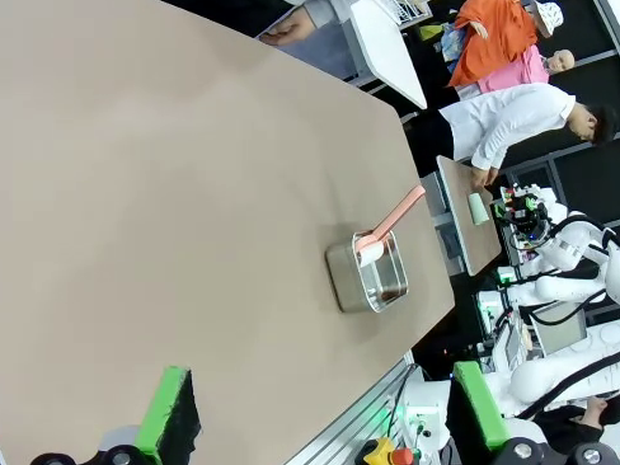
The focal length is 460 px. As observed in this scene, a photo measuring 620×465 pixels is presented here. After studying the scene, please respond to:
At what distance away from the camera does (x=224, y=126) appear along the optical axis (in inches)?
23.03

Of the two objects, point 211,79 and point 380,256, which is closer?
point 211,79

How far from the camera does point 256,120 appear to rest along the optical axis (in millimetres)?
654

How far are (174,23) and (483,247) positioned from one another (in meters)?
2.192

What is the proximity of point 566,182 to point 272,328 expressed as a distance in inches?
169.90

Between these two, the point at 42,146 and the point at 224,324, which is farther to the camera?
the point at 224,324

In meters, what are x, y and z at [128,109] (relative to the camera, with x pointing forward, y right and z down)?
(0.449, -0.190, -0.130)

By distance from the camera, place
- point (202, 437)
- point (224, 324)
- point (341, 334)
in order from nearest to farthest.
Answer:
1. point (202, 437)
2. point (224, 324)
3. point (341, 334)

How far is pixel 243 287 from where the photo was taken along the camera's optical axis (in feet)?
1.727

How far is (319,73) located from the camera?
2.969 feet

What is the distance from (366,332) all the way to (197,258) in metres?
0.370

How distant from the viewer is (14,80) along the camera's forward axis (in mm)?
336

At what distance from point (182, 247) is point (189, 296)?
52 mm

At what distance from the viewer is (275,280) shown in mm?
581

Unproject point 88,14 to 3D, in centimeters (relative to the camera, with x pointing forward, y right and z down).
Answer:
(42.5, -24.1, -23.9)

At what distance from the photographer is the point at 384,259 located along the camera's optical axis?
0.802 meters

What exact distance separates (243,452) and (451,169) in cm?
208.1

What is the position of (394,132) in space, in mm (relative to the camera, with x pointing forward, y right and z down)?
(1215, 227, -270)

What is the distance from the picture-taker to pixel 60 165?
0.362 m

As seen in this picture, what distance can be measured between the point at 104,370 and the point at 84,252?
101 millimetres

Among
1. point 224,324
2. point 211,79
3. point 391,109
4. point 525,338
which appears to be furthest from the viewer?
point 525,338

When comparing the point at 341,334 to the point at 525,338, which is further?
the point at 525,338

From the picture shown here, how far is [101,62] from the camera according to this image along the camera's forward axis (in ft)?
1.410
